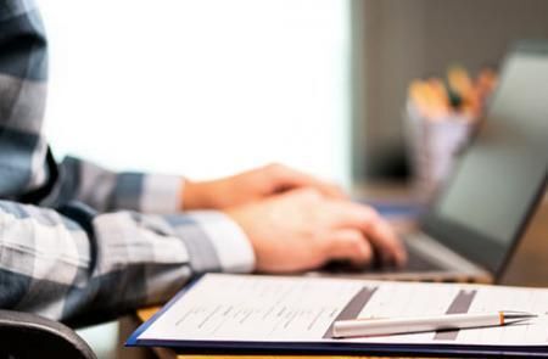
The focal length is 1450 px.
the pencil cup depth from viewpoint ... 1.9 m
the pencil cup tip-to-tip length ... 0.1 m
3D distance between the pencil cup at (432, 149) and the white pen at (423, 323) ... 0.9 m
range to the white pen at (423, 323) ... 1.0 m
